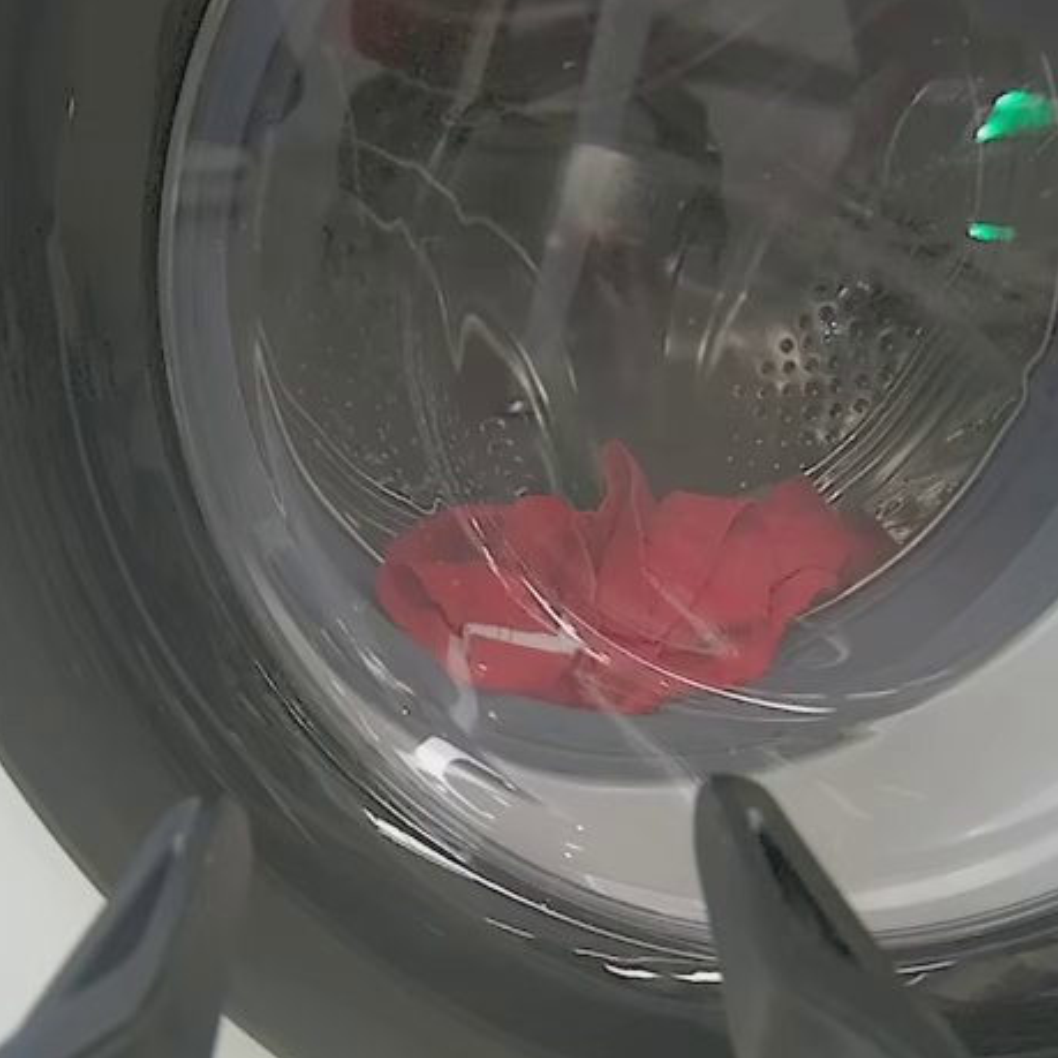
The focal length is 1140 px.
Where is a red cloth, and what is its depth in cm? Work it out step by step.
Location: (611, 609)
Opposite edges: (400, 539), (799, 612)
Span in pixels = √((799 − 400)² + (612 − 539)²) = 406 px
Physical span ≈ 14.3 cm
Distance from the camera = focal length × physical span / span in pixels = 1140 × 14.3 / 406 = 40.2 cm
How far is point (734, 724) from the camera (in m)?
0.40
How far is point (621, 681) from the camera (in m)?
0.40
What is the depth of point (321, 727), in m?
0.36
